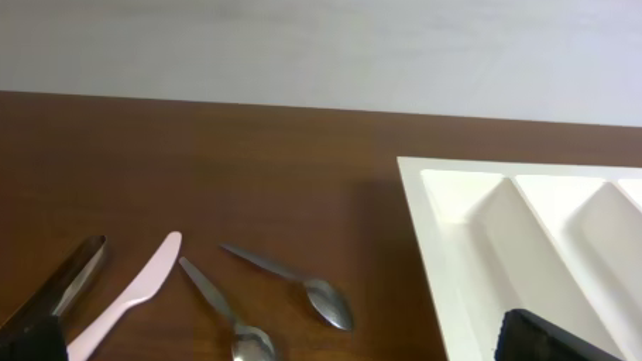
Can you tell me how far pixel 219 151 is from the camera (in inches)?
19.93

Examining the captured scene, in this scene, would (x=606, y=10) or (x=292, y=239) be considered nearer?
(x=292, y=239)

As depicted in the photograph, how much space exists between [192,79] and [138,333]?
1.307ft

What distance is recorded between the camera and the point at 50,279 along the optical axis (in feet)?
1.060

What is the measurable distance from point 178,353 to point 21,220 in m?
0.211

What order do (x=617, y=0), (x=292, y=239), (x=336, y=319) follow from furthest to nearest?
(x=617, y=0) → (x=292, y=239) → (x=336, y=319)

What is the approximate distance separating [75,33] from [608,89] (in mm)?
688

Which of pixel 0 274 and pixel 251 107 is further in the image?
pixel 251 107

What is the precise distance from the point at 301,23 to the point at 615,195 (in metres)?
0.379

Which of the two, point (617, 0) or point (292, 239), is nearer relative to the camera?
point (292, 239)

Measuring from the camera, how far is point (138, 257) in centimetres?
35.3

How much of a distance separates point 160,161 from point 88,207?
0.325ft

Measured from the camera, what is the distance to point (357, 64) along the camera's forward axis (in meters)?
0.590

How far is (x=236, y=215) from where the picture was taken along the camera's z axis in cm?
40.8

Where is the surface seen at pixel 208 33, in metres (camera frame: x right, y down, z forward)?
(-0.145, -0.189, 0.574)

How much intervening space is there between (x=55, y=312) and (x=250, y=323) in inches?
5.15

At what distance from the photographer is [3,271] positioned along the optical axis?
1.076 ft

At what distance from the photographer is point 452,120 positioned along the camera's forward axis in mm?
609

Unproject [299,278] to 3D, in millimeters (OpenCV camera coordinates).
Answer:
(-17, 73, 344)

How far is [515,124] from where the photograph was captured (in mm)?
605

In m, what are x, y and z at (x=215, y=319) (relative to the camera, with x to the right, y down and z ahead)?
(-0.072, 0.094, 0.307)

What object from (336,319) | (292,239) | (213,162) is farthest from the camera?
(213,162)

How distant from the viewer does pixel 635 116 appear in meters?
0.612
